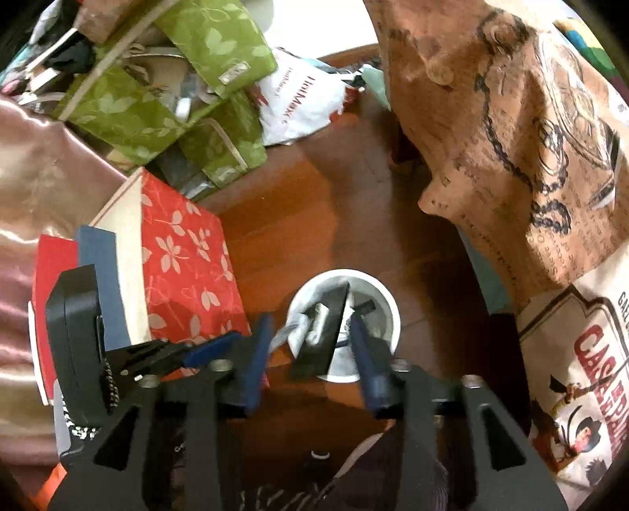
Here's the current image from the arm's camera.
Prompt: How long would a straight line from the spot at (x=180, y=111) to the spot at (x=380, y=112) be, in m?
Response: 0.609

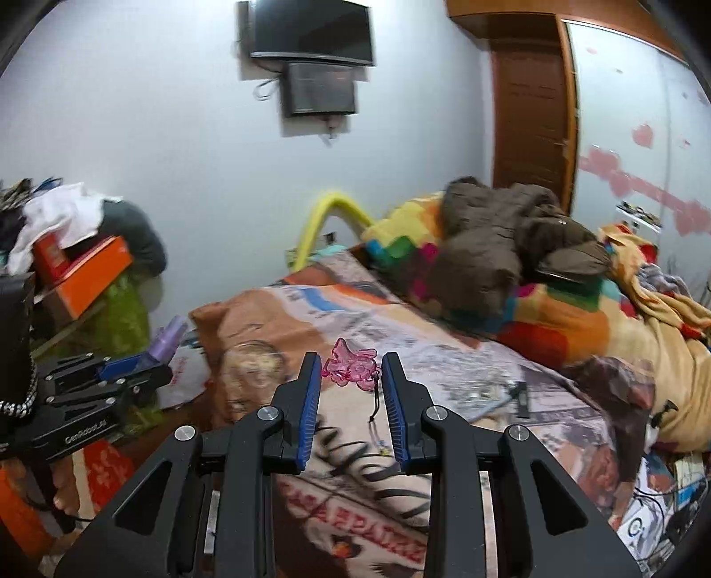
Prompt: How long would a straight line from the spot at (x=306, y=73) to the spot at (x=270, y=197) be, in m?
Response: 0.654

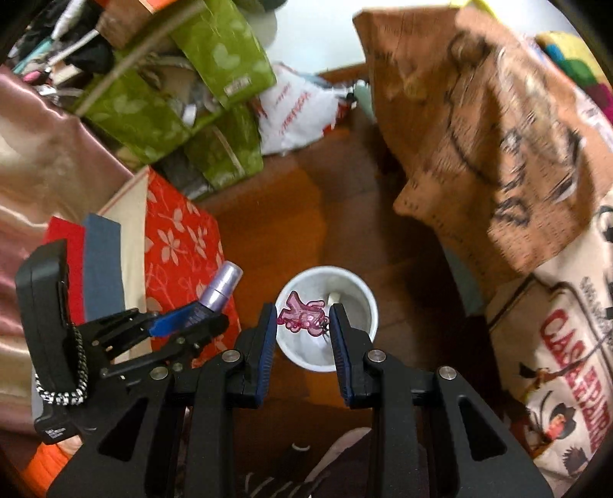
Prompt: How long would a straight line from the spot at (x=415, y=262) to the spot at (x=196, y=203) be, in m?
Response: 0.773

